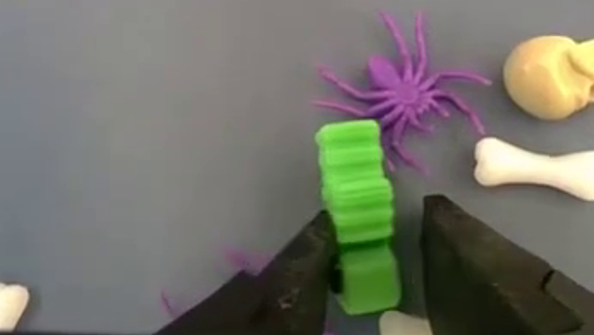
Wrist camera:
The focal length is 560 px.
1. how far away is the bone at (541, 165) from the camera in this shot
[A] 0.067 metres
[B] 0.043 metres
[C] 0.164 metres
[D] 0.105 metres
D
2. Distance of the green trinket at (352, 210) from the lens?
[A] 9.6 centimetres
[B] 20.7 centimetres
A
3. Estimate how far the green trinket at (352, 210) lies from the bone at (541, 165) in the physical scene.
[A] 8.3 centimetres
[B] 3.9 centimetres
B
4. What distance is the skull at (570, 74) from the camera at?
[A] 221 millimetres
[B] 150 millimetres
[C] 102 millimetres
C
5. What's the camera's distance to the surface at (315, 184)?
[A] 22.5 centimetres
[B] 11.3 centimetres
B
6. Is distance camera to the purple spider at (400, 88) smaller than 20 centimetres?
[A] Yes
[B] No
A
